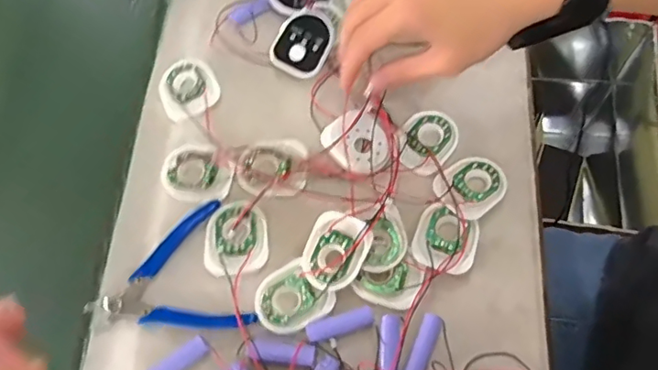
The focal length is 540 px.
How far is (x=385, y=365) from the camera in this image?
0.39m

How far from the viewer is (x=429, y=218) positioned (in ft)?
1.38

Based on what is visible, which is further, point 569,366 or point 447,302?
point 569,366

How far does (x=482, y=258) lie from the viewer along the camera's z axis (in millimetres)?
417

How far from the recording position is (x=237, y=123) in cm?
47.9

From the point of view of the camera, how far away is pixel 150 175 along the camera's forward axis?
0.47m

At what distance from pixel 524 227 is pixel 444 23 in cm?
17.5

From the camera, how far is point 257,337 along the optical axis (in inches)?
15.94

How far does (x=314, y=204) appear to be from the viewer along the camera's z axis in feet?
1.45

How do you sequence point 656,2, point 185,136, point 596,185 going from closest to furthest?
1. point 656,2
2. point 185,136
3. point 596,185

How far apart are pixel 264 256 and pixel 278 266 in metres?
0.01

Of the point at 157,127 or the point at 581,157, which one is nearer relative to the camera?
the point at 157,127

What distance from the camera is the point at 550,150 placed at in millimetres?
1150

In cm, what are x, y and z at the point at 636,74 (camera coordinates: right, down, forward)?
(57.8, -20.8, 96.8)

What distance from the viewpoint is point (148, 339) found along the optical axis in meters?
0.42

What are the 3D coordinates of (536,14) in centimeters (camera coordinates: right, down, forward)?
(14.4, -11.9, 36.5)

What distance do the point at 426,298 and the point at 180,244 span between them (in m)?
0.20

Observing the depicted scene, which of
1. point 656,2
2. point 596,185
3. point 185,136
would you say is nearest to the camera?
point 656,2

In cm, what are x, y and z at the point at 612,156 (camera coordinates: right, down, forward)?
(61.0, -6.2, 111.1)

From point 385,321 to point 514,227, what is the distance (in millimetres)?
129

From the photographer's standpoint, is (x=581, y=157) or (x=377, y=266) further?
(x=581, y=157)

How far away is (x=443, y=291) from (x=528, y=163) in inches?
5.16

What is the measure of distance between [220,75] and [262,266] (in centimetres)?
18.1
